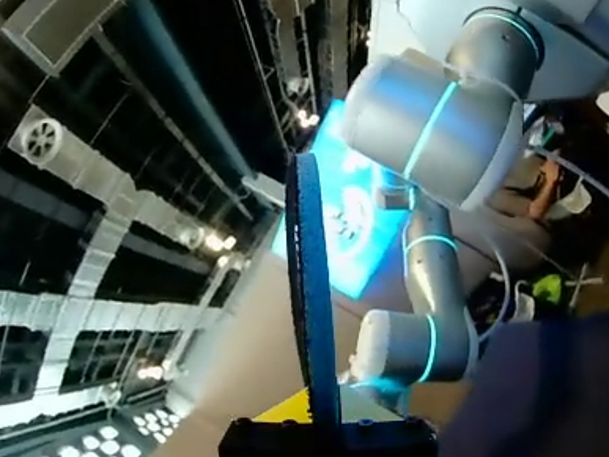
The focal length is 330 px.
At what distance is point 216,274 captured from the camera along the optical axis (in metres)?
7.782

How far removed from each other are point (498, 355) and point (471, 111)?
78.2 cm

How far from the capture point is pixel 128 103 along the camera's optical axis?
457.3 centimetres

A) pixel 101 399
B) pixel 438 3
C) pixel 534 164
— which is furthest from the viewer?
pixel 101 399

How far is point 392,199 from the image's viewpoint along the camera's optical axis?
2.101 ft

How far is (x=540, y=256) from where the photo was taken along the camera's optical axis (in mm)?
1865

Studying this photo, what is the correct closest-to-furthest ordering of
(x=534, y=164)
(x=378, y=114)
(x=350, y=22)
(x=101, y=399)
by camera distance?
1. (x=378, y=114)
2. (x=534, y=164)
3. (x=101, y=399)
4. (x=350, y=22)

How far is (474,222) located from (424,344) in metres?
1.829

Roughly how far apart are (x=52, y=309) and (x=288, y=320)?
4.005m

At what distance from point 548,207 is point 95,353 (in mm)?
7123

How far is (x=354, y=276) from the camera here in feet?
6.534

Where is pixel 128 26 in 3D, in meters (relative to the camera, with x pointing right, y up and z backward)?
(-2.786, 3.192, -3.950)

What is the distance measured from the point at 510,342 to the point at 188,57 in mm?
5769

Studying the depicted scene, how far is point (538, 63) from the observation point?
356 mm

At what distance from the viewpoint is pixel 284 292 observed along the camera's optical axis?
7.757 feet

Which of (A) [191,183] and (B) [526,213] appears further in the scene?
(A) [191,183]

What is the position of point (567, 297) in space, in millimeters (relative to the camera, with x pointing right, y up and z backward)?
(1635, -393, -1572)

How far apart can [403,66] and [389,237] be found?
5.302ft

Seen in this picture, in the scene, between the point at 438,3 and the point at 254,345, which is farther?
the point at 254,345

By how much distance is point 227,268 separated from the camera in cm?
789.2

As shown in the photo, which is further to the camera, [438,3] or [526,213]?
[526,213]

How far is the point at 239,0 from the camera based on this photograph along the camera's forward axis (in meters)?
4.854

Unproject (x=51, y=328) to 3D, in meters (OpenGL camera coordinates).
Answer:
(-3.935, -1.391, -3.842)
